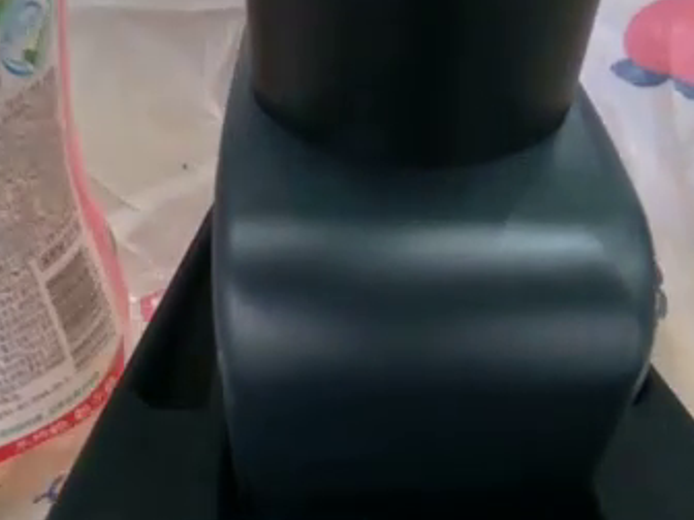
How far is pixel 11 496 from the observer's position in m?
0.149

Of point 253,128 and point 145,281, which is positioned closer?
point 253,128

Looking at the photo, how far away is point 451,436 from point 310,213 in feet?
0.079

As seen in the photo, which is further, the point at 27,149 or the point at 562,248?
the point at 27,149

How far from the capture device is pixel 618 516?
6.9 centimetres

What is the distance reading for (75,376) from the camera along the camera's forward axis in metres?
0.145

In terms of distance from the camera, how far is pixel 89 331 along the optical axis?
14.4cm

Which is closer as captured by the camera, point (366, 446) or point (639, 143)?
point (366, 446)

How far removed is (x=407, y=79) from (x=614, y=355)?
1.16 inches

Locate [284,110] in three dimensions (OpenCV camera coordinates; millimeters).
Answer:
(-6, -14, 64)

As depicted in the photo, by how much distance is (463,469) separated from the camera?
0.066 m

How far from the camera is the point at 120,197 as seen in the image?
0.219m

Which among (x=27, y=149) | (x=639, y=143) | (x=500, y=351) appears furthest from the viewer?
(x=639, y=143)

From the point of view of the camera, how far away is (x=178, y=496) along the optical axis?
68 mm

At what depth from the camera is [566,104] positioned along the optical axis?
0.222ft

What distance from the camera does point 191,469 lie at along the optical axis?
70 millimetres

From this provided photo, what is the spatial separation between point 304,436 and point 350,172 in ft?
0.080

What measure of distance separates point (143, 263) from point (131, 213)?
0.071 ft

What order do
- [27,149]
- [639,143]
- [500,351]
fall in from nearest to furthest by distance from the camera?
[500,351]
[27,149]
[639,143]

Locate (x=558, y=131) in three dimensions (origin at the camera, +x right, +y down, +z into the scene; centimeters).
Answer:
(2.1, -1.3, 6.8)

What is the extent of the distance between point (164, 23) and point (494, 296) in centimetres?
23.8

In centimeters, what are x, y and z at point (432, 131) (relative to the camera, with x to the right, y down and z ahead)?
(0.8, -1.1, 6.0)

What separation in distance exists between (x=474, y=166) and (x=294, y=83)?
1.8 centimetres
